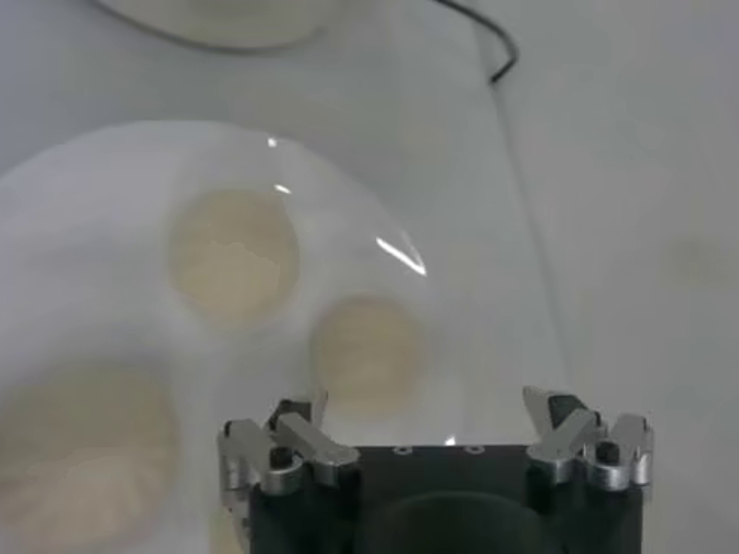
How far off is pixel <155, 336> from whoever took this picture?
Approximately 28.5cm

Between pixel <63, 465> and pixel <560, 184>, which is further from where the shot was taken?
Pixel <560, 184>

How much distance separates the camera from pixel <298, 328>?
Approximately 33.3cm

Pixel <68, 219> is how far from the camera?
Approximately 26.9cm

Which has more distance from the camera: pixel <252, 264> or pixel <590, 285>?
Pixel <590, 285>

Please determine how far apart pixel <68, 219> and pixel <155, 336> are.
Approximately 7.5cm

